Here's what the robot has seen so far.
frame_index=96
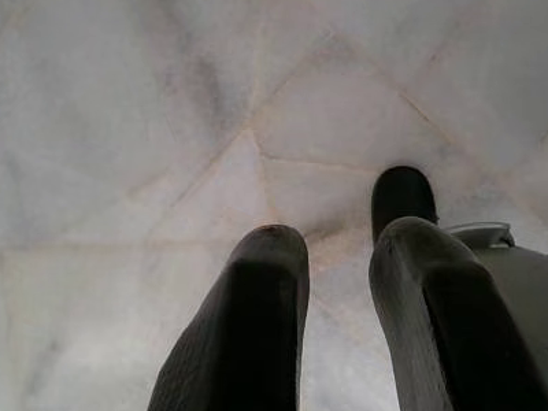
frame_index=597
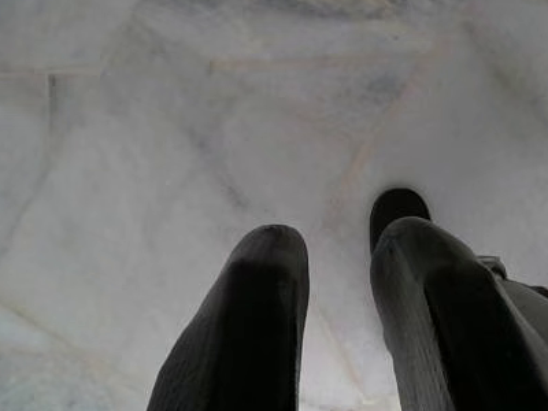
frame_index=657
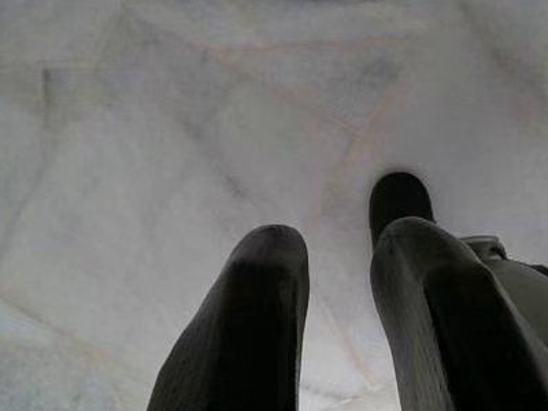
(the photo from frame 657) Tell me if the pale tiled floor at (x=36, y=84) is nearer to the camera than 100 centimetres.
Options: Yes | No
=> Yes
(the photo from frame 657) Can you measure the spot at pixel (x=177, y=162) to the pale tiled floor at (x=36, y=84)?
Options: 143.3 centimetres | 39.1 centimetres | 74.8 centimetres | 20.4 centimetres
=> 20.4 centimetres
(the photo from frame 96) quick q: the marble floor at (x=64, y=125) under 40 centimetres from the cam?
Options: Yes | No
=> No
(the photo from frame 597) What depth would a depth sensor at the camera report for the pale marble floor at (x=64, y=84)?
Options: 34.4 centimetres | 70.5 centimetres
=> 70.5 centimetres
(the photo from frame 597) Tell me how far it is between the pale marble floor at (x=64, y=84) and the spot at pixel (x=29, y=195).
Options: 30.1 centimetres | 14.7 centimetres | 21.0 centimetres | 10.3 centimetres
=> 14.7 centimetres
